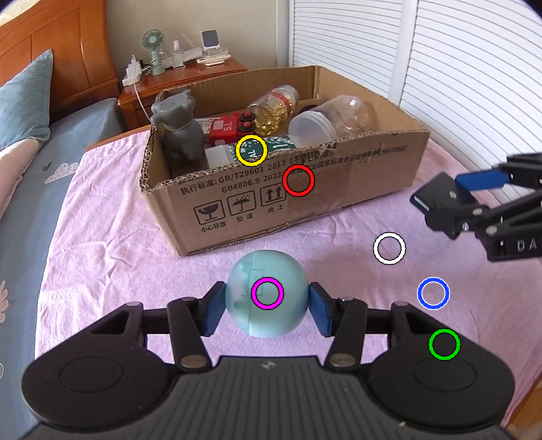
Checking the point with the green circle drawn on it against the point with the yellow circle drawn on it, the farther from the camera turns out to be the point with the yellow circle drawn on it.
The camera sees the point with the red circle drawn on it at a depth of 182 mm.
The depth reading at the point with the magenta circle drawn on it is 131 mm.
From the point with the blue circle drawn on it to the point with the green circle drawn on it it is 145 mm.
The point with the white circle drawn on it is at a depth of 204 mm.
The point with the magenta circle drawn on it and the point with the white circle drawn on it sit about 131 mm from each other.
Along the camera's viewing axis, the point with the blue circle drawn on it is 173 mm out.
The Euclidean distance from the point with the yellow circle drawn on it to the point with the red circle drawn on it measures 50 mm.
